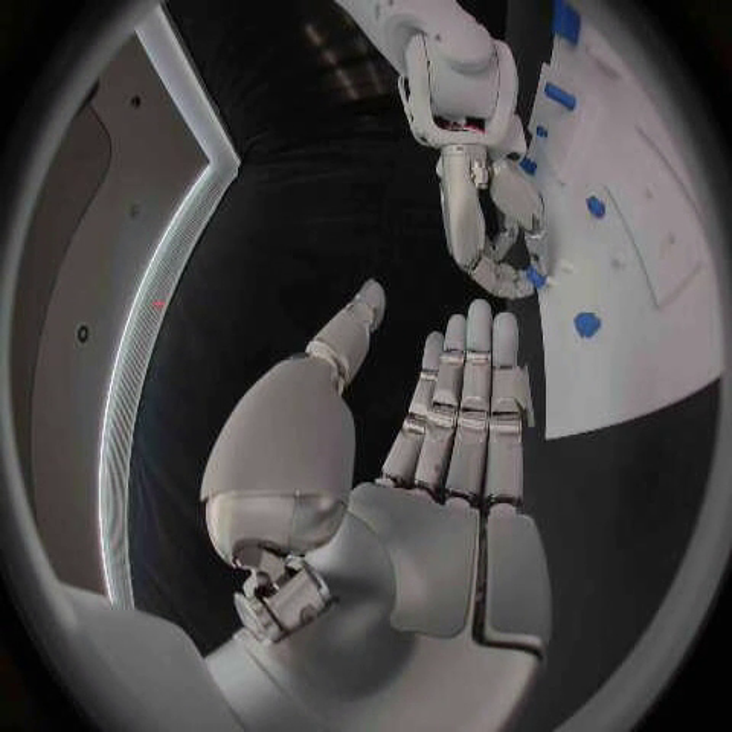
Looking at this photo, what's the depth of pixel <356, 273> in cm? Leave out the unit. Answer: 82.8
Is pixel <310, 240> set back farther from the camera than pixel <288, 144>? True or false? Answer: false
For this image, determine the depth of pixel <226, 183>. I need it in cm. Leave out the unit. Answer: 108.6
Along the optical axis, what's the offset from pixel <290, 336> to pixel <322, 197> in cm? Leave out the unit. Answer: 20.3
How far does pixel <343, 295> lie from the point of view of this shot in cm? Leave out the unit. Answer: 80.7
